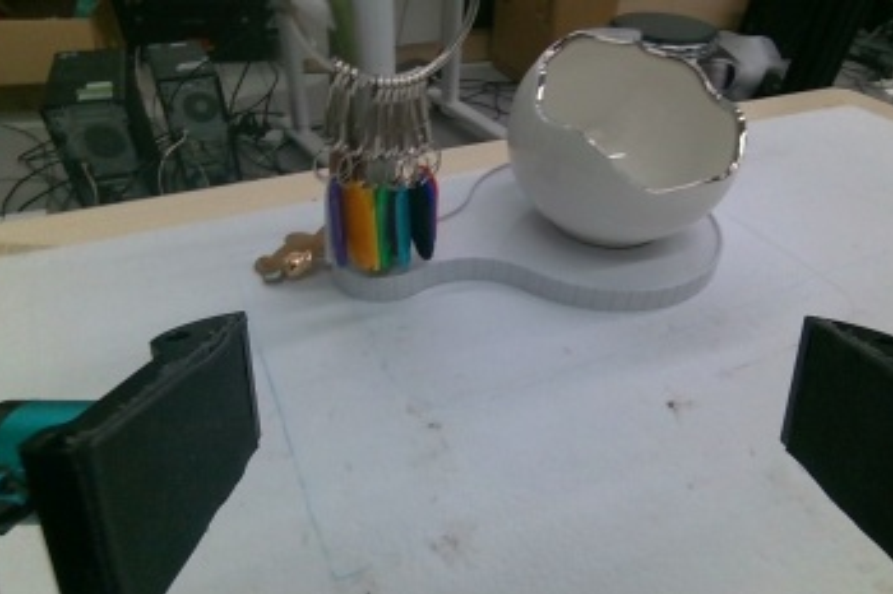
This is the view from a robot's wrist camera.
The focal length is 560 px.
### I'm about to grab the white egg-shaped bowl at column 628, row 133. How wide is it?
12.3 cm wide.

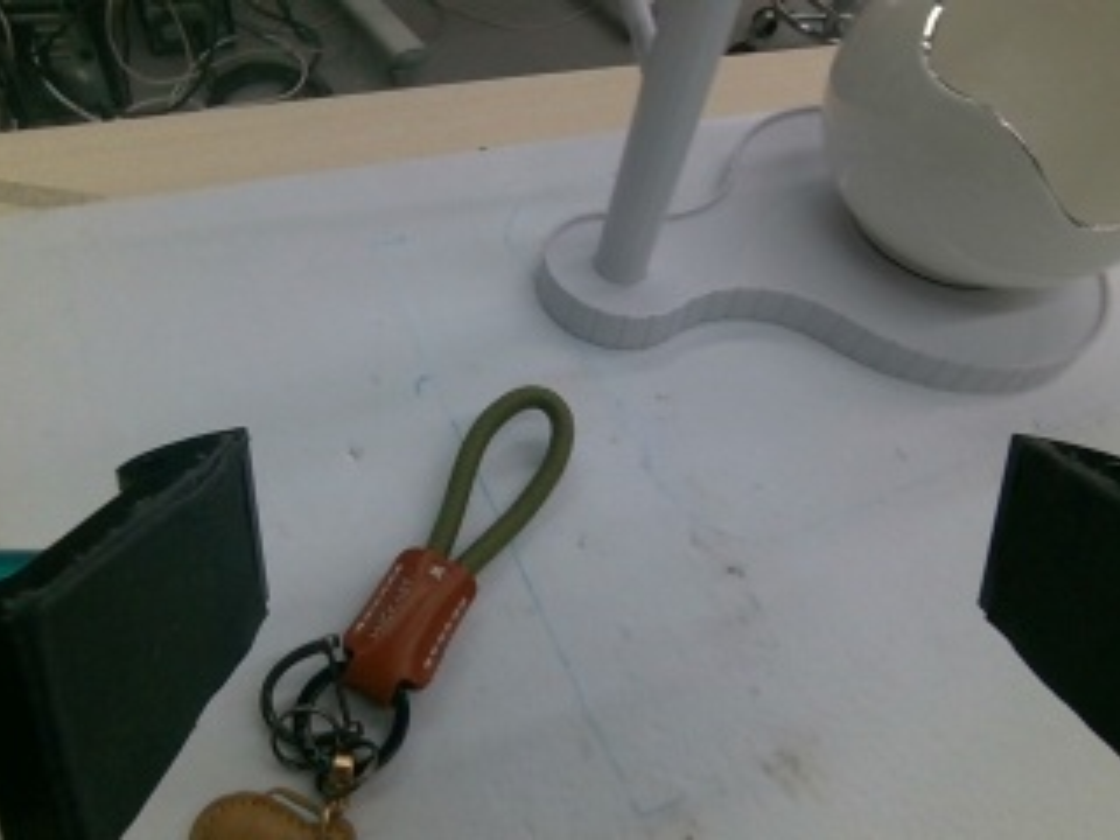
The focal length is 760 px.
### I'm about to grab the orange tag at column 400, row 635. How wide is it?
2.2 cm wide.

